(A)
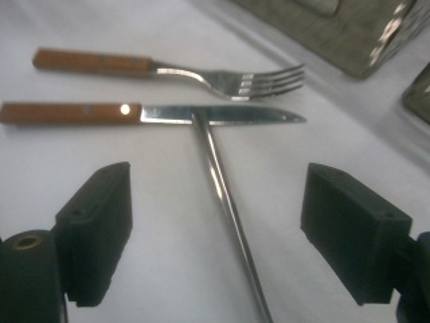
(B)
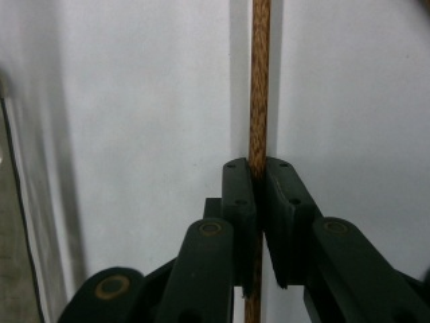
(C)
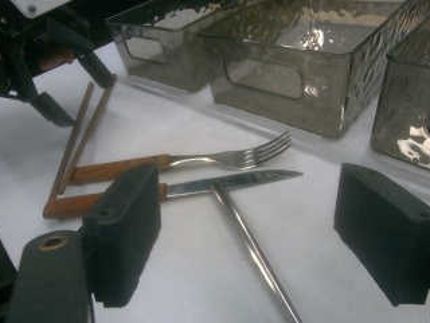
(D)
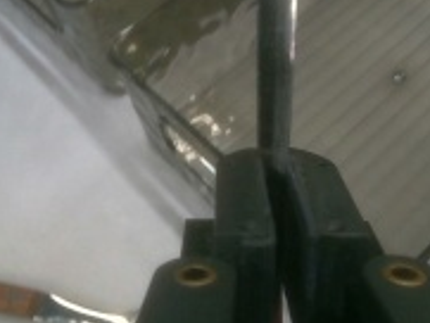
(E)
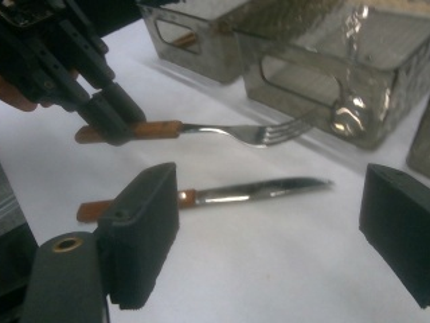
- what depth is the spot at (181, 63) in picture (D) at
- 26.8 cm
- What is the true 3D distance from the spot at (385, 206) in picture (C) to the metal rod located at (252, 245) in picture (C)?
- 12.4 cm
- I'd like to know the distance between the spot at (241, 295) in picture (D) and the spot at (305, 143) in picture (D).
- 21.0 cm
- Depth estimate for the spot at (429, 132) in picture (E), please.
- 17.9 cm
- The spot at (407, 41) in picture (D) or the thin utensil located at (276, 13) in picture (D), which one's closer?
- the thin utensil located at (276, 13) in picture (D)
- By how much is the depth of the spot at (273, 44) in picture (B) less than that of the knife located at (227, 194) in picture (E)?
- 13.4 cm
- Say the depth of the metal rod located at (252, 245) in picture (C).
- 19.0 cm
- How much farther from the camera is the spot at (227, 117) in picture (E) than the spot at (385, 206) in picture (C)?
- 22.9 cm
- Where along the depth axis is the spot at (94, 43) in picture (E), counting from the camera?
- 23.4 cm
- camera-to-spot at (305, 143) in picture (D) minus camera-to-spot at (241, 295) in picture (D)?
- 20.3 cm
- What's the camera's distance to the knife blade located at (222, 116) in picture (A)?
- 19.4 cm
